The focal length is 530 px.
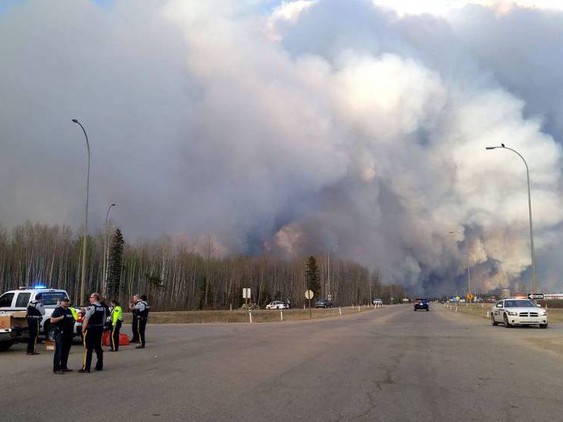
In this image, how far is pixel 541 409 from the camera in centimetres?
820

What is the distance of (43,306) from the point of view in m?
18.8

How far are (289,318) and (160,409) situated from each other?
40.6 meters

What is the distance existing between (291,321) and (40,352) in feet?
89.6

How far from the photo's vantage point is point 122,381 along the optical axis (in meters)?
10.6

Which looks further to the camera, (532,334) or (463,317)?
(463,317)

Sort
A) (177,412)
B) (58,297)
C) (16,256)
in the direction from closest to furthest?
(177,412), (58,297), (16,256)

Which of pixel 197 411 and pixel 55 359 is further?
pixel 55 359

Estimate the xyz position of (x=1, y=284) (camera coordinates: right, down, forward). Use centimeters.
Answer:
(-3560, 941, 6486)

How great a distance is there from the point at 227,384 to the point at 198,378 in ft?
3.85

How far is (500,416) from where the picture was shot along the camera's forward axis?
767cm

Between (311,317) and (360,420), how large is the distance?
142ft

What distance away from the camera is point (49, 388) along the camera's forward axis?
9.61m

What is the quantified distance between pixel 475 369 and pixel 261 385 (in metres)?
5.57

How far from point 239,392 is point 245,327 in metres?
23.4

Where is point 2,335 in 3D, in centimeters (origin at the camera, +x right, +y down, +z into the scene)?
(-868, 387, 1585)

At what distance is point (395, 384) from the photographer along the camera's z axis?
1038cm

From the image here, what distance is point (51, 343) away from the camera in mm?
17440

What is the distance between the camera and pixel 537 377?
11537mm

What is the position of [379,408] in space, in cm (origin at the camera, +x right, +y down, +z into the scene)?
(148, 300, 808)

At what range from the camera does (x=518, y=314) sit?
29.8 m

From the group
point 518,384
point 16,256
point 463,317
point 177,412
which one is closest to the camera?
point 177,412

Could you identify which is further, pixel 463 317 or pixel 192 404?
pixel 463 317
